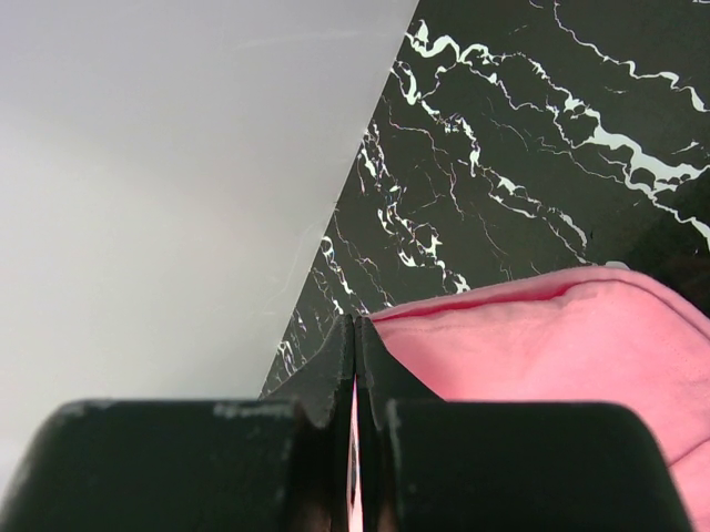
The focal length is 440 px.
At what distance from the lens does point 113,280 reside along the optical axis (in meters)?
0.446

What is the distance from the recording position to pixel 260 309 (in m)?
0.599

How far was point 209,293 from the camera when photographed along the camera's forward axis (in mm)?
527

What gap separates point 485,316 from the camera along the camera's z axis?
0.276 m

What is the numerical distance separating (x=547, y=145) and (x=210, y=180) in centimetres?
29.6

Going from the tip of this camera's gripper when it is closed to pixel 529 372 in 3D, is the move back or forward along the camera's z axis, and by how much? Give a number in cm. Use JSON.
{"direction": "forward", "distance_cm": 12.8}

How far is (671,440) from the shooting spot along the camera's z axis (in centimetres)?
23.0

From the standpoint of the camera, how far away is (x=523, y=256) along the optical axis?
304mm

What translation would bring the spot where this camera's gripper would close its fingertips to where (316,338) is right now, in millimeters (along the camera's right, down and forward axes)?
(-55, 71, 427)

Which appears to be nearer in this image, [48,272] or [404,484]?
[404,484]

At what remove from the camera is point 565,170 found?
0.274m

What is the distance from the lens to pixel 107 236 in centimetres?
40.5

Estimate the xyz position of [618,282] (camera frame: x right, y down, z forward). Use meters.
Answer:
(0.141, 0.006, 0.234)

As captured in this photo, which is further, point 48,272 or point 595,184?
point 48,272

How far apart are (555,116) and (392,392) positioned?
0.846ft

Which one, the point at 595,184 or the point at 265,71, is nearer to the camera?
the point at 595,184

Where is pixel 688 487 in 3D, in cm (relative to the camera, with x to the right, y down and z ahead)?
(17.0, 11.2, 22.2)

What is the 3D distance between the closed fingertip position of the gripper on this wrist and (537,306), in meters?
0.158

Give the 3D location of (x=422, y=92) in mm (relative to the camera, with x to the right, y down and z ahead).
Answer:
(55, -156, 379)

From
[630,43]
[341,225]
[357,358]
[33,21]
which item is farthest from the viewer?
[341,225]

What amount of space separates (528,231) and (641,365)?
10.9cm

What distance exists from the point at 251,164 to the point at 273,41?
0.117 meters

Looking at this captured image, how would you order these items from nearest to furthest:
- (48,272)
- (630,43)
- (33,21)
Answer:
(630,43)
(33,21)
(48,272)

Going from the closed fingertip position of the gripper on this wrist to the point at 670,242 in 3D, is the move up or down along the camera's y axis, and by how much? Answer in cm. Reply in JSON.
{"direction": "up", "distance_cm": 3.4}

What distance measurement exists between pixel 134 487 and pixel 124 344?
22.29 inches

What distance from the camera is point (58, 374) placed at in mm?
507
